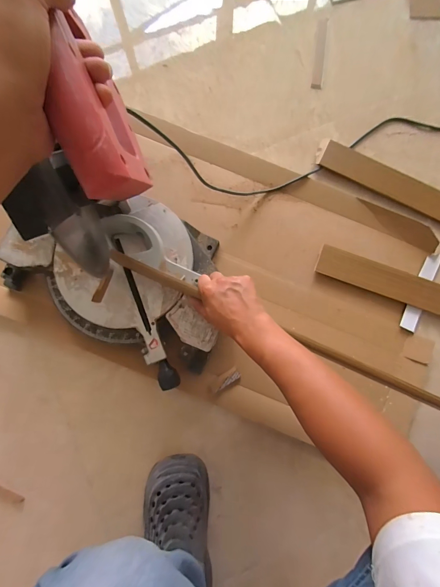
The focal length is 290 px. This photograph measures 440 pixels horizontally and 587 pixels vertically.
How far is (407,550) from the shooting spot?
0.221m

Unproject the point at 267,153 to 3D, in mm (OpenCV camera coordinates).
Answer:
(110, -320, 665)

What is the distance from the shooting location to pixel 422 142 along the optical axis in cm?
66.1

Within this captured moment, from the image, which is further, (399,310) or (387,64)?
(387,64)

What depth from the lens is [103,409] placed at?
581 mm

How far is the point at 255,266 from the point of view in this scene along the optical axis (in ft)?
2.102

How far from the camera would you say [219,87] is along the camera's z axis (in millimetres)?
684

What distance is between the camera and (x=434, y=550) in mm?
216

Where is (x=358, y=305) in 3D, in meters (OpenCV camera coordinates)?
(0.298, 0.025, 0.624)

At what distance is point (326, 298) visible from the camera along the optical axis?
0.624m

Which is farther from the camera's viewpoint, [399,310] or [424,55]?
[424,55]

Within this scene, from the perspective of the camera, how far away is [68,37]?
0.672 ft

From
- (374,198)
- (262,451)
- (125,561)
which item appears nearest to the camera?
(125,561)

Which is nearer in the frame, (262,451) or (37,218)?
(37,218)

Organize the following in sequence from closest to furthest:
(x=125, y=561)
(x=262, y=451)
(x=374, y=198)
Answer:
(x=125, y=561)
(x=262, y=451)
(x=374, y=198)

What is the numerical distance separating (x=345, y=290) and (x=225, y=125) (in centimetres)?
46.5

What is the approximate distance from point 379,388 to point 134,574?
0.556m

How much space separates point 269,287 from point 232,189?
23.5 centimetres

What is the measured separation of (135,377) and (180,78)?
2.249 feet

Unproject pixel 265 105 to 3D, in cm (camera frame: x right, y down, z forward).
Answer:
(10.7, -44.5, 68.8)

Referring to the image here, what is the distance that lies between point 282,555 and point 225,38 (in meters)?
1.139

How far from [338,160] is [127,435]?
73.1 cm

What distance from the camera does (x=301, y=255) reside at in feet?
2.078
